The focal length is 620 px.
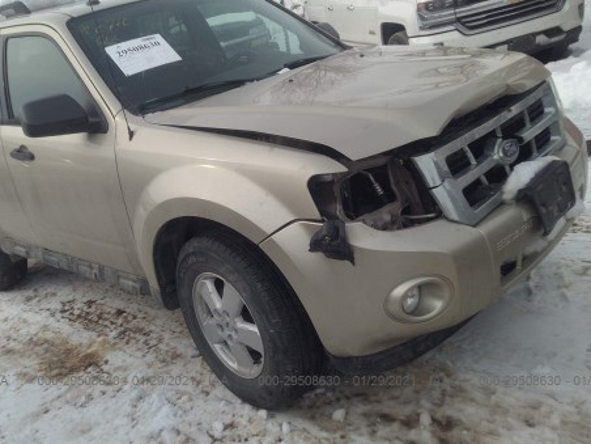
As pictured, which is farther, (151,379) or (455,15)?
(455,15)

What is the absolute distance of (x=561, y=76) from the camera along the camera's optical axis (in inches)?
272

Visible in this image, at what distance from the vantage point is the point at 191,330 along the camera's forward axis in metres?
3.01

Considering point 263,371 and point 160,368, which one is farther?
point 160,368

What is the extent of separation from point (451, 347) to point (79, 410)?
190 cm

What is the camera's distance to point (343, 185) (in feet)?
7.73

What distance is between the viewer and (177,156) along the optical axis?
2.69 m

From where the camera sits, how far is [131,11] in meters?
3.47

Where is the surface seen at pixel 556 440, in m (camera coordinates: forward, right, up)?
(2.45, 0.99, -0.83)

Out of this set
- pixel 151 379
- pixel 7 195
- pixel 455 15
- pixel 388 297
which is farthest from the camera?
pixel 455 15

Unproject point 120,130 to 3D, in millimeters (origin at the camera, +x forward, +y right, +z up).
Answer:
(2930, -836, 439)

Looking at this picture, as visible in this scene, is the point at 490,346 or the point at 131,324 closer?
the point at 490,346

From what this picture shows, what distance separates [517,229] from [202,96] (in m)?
1.59

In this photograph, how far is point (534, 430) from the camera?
252cm

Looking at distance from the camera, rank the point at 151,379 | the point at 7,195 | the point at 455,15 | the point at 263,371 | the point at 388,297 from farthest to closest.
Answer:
the point at 455,15
the point at 7,195
the point at 151,379
the point at 263,371
the point at 388,297

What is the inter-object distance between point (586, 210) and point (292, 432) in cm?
258

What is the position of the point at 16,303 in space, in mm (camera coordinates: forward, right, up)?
(4629, -2137, -622)

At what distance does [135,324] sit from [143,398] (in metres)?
0.86

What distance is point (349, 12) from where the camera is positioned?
908 centimetres

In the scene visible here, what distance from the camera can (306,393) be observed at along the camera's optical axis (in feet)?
9.72

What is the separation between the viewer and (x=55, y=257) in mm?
3884

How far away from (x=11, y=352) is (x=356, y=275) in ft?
8.83

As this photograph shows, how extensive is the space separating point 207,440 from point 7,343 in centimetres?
199
